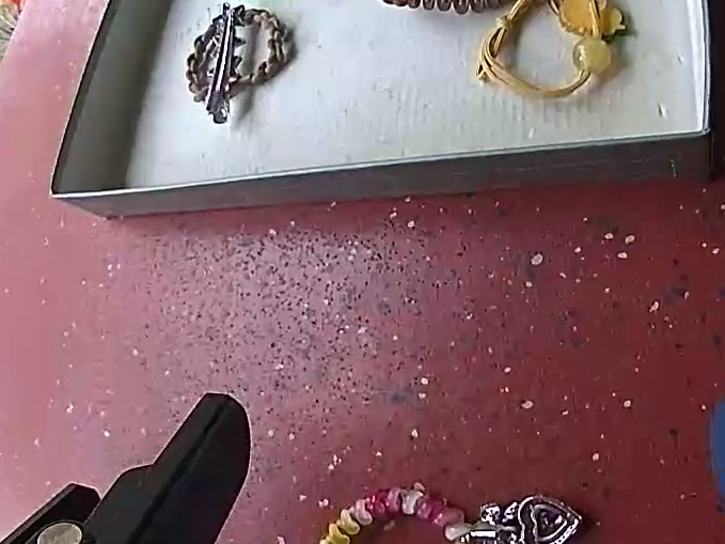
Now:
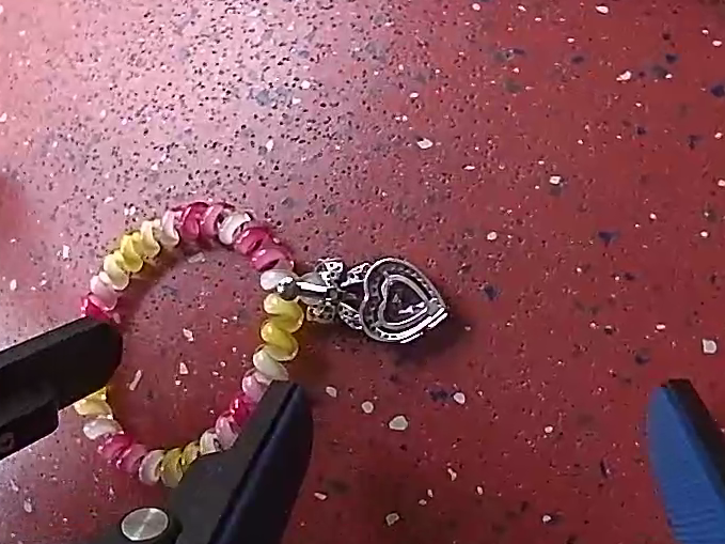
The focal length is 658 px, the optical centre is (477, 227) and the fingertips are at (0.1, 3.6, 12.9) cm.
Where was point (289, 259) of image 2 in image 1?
[460, 515]
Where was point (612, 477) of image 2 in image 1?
out of view
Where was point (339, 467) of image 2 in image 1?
out of view
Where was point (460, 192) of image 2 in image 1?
[564, 432]
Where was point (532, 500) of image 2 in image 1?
out of view
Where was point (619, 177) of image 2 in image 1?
[671, 386]
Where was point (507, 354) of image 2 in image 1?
[629, 532]
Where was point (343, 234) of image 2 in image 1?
[492, 485]
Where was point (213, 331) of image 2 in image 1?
out of view
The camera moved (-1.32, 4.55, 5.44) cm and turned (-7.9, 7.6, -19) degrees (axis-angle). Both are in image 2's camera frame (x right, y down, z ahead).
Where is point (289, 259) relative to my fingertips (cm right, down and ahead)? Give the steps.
Match in image 1: (460, 515)
Lens distortion: too large to triangulate
Depth by eye ≈ 14.8 cm
Right of the camera ≈ -4.4 cm
Down from the camera ≈ 0.8 cm
Offset = (right, down, depth) − fingertips = (-4.4, 0.8, 14.8) − (0.1, 3.6, 12.9) = (-4.5, -2.8, 1.9) cm
Between the fingers? no
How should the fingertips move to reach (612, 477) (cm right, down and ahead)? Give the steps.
Match in image 1: out of view, so can't triangulate
Depth by eye ≈ 13.0 cm
Right of the camera ≈ 2.9 cm
Down from the camera ≈ 5.3 cm
Offset = (right, down, depth) − fingertips = (2.9, 5.3, 13.0) − (0.1, 3.6, 12.9) = (2.8, 1.7, 0.1) cm
Between the fingers? maybe
